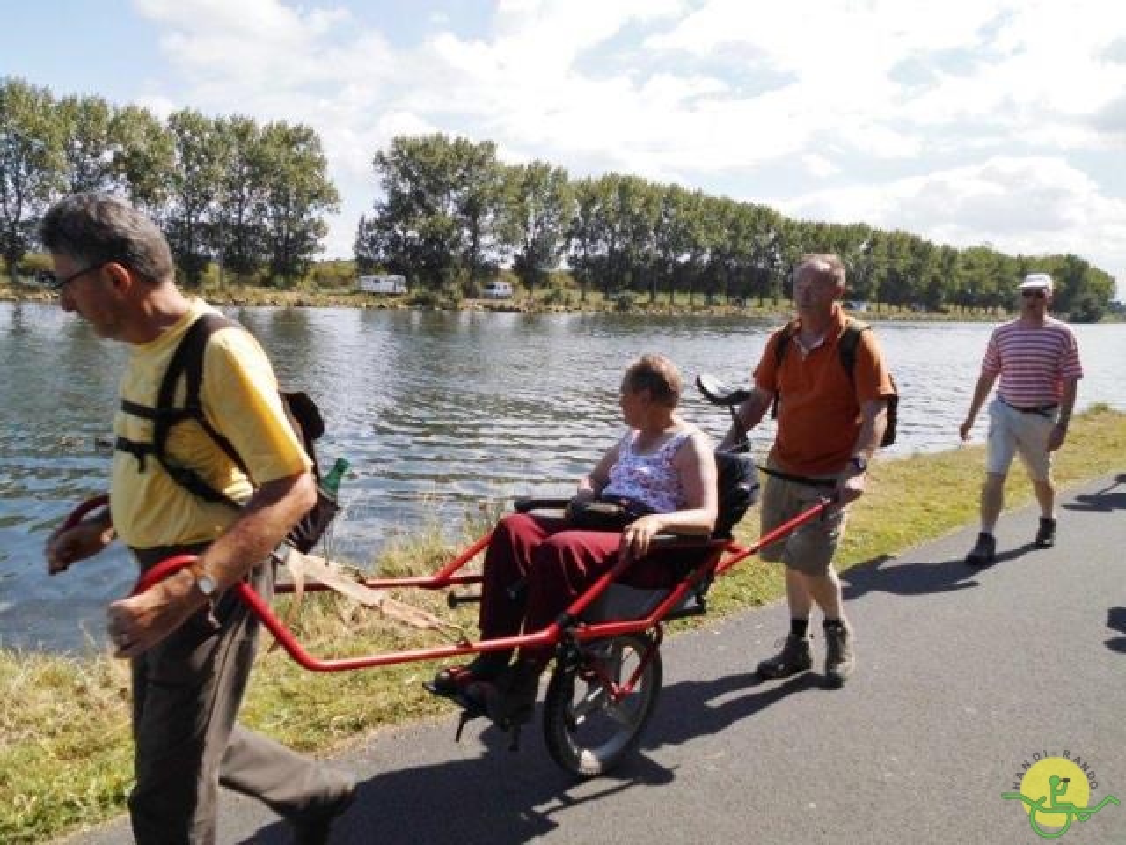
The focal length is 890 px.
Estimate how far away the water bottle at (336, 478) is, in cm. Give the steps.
Edges: (342, 457), (326, 494)
True span ≈ 13.2 cm
Span in the image = √((342 − 326)² + (494 − 457)²) = 40 px
Distance = focal length × true span / span in the image = 890 × 13.2 / 40 = 293.7 cm
